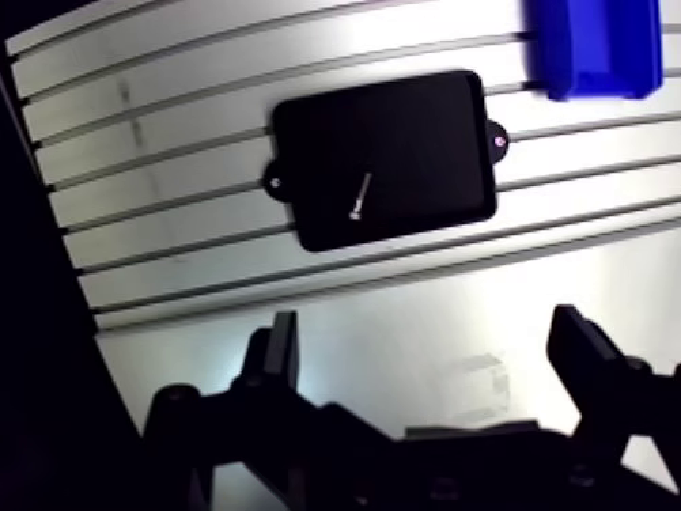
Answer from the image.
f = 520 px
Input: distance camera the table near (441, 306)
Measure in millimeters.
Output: Approximately 551 mm
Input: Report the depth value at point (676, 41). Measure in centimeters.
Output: Approximately 45.2 cm
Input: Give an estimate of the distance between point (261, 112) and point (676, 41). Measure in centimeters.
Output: Approximately 45.7 cm
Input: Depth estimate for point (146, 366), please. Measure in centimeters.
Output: Approximately 56.6 cm
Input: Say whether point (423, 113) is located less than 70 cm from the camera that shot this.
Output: Yep
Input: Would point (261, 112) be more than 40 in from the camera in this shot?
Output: Nope
